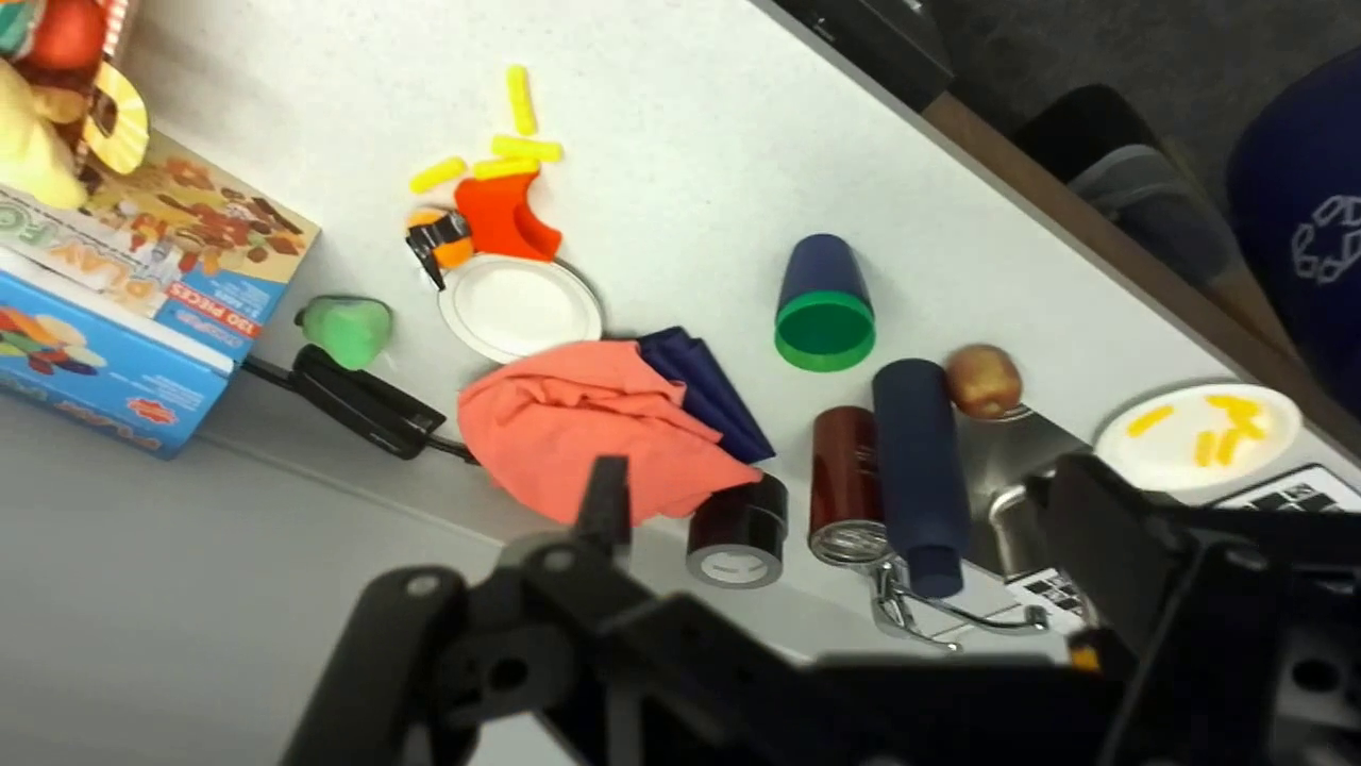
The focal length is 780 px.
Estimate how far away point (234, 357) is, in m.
0.586
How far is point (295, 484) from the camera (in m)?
0.805
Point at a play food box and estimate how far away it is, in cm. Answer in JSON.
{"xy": [144, 285], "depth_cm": 56.7}
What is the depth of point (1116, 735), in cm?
7.4
